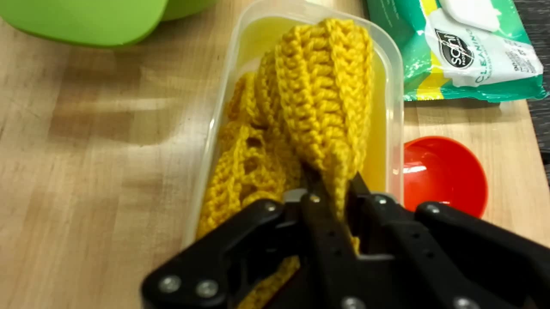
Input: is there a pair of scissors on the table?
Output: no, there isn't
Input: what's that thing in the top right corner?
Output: a packet, looks like wipes
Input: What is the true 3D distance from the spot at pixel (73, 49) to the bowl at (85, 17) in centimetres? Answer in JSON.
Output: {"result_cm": 9.8}
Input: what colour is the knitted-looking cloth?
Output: mustard yellow
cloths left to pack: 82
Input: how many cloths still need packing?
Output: there are 82 cloths left to pack.
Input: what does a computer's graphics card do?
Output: it handles drawing the images and video that show up on the screen.
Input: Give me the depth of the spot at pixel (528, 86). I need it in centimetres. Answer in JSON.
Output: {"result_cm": 27.9}
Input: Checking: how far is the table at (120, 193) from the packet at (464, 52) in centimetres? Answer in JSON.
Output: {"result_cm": 28.1}
